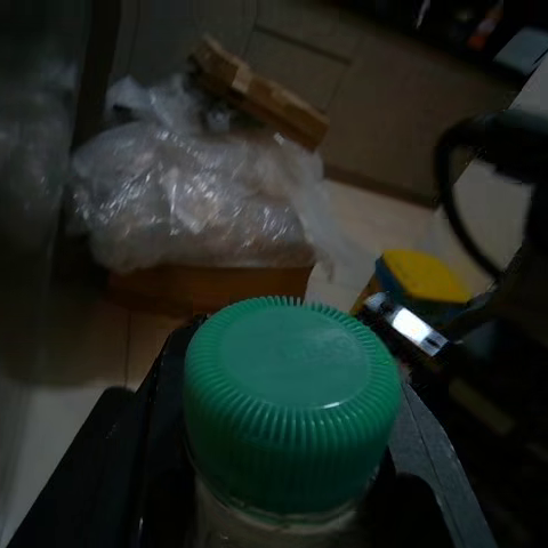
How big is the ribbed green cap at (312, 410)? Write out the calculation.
Real span: about 3.0 cm
Edges: (184, 387), (392, 425)
Span in the image = sqrt((392 - 184)^2 + (425 - 387)^2) = 211 px
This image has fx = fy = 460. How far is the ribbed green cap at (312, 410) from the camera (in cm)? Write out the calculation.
Depth = focal length * real span / span in the image = 460 * 3.0 / 211 = 6.5 cm
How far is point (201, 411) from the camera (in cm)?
6.3
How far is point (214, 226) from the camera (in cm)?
94.2
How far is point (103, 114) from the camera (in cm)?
91.0
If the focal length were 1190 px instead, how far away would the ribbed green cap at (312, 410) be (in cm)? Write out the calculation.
Depth = focal length * real span / span in the image = 1190 * 3.0 / 211 = 16.9 cm
